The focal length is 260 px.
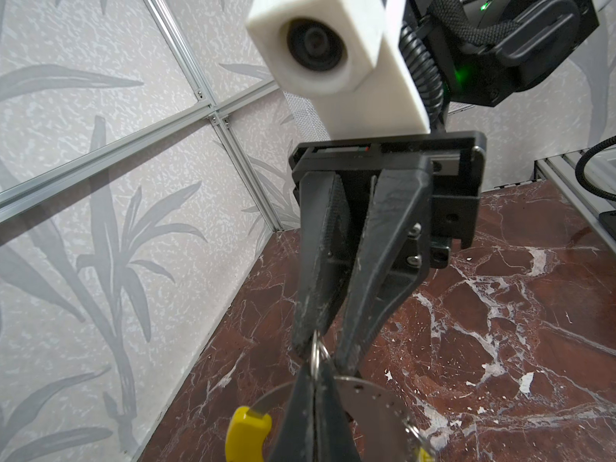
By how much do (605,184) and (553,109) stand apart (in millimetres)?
175

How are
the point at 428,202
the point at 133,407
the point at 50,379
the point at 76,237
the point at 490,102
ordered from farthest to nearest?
the point at 133,407 → the point at 76,237 → the point at 50,379 → the point at 490,102 → the point at 428,202

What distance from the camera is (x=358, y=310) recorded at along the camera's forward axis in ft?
0.323

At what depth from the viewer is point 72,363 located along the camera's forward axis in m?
0.416

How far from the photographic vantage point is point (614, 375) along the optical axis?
0.266 metres

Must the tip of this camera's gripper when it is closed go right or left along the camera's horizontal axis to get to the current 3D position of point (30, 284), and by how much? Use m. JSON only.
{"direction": "left", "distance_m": 0.404}

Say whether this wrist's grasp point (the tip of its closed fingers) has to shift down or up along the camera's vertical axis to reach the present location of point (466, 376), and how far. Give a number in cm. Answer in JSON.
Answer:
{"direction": "down", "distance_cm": 12.2}

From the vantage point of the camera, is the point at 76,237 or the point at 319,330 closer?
the point at 319,330

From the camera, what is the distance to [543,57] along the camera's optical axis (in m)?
0.150

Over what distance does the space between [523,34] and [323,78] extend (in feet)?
0.451

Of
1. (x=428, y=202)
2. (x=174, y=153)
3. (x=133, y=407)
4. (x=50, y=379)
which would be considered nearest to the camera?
(x=428, y=202)

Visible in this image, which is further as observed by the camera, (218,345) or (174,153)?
(174,153)

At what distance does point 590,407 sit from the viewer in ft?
0.839

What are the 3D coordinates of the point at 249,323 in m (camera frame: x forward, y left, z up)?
(0.565, 0.126, -0.188)

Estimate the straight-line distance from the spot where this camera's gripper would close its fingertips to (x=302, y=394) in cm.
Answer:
1.9

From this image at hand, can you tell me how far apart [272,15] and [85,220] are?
530 millimetres

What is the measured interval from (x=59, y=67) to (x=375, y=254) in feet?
2.076

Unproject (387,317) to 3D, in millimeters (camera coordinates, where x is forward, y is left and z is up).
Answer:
(123, -39, -39)

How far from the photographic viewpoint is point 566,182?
491 millimetres

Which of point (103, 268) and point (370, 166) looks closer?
point (370, 166)

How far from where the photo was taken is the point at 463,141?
113mm

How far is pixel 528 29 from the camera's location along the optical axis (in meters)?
0.144

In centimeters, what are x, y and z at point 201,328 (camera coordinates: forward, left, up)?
(61.3, 24.7, -21.2)

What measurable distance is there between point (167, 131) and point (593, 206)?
0.826 metres

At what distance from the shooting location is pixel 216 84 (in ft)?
2.289

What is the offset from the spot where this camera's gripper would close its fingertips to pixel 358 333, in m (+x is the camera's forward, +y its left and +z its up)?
(0.006, -0.017, 0.013)

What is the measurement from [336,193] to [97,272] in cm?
51.3
